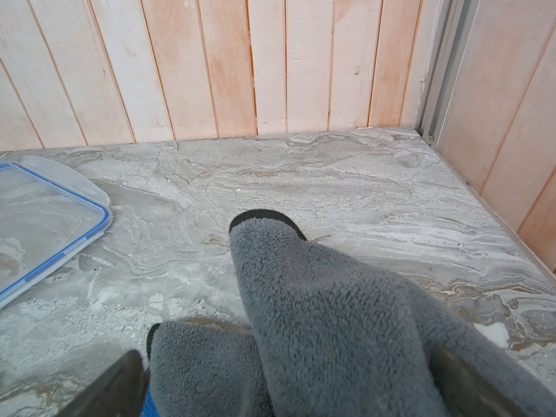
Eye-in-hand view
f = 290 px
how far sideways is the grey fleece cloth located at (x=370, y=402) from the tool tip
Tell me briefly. For the grey fleece cloth: 2.1 cm right.
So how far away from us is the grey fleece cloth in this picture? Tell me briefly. Close to 8.1 cm.
